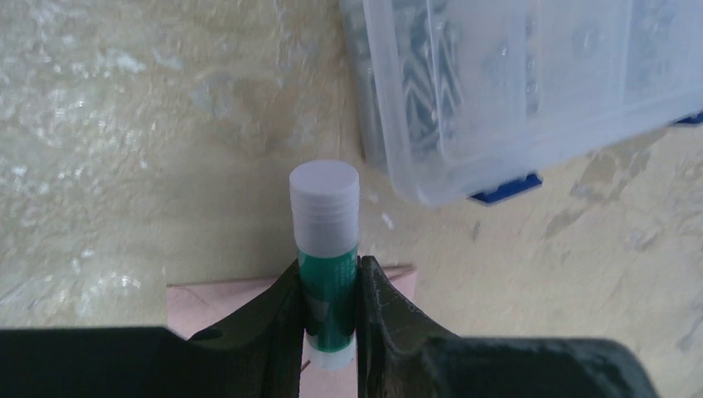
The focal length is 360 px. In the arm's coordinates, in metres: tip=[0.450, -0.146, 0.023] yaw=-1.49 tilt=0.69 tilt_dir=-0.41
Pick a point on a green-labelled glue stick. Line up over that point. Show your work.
Green-labelled glue stick: pixel (323, 178)
Where the gripper would land: (330, 252)
Gap right in the image ≈ -0.018 m
Gap up in the image ≈ 0.043 m
Image right, in the arm's axes = (cos(yaw), sin(yaw)) = (cos(-1.49), sin(-1.49)) = (0.081, -0.997)
Image up, in the arm's axes = (-sin(yaw), cos(yaw)) = (0.997, 0.081)
Move = gap right × image right + gap up × image up = -0.018 × (0.081, -0.997) + 0.043 × (0.997, 0.081) = (0.041, 0.021) m
Goal = tip + move = (0.450, -0.146) + (0.041, 0.021) = (0.491, -0.125) m
Length of the move = √(0.041² + 0.021²) = 0.046 m
Lined up already (within 0.02 m)? 0.046 ≥ 0.02, so no
